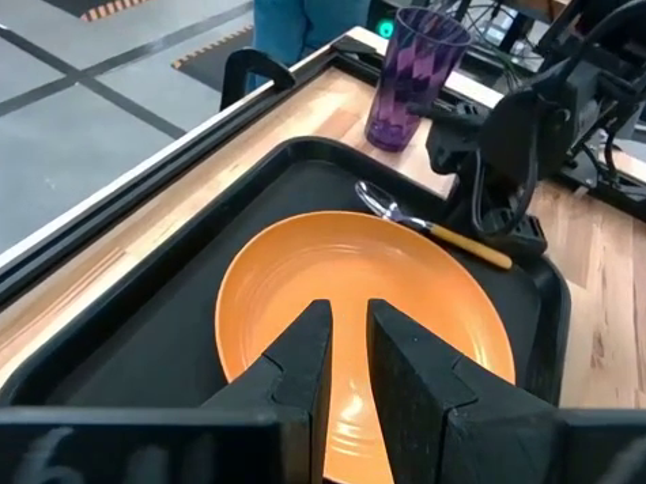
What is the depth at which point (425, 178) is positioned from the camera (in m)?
0.575

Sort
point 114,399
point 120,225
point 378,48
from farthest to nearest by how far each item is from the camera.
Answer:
point 378,48 → point 120,225 → point 114,399

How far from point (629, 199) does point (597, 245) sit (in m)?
0.118

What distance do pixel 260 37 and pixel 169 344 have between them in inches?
58.99

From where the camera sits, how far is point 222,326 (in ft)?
1.065

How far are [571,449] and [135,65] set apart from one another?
2.404 metres

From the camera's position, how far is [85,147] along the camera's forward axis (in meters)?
1.642

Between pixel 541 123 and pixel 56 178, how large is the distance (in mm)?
1623

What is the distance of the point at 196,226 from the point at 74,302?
117 millimetres

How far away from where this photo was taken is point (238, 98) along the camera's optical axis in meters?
0.633

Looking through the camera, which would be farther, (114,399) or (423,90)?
(423,90)

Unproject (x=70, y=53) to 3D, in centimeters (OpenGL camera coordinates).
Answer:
(-118.8, 88.5, -202.7)

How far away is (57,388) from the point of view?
0.296 meters

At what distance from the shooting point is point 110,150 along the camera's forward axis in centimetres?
167.0

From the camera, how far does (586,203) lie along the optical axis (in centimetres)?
63.3

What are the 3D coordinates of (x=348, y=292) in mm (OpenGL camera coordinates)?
(24, -47, -411)

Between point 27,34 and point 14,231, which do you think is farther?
point 27,34

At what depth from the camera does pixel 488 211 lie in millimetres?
403

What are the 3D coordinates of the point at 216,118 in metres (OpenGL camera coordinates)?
(-0.126, 0.146, -0.522)

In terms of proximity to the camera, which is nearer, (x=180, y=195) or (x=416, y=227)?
(x=180, y=195)

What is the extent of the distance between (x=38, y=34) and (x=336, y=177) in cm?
226.0

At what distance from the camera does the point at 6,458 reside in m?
0.035

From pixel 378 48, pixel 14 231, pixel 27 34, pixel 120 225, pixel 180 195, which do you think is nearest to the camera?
pixel 120 225
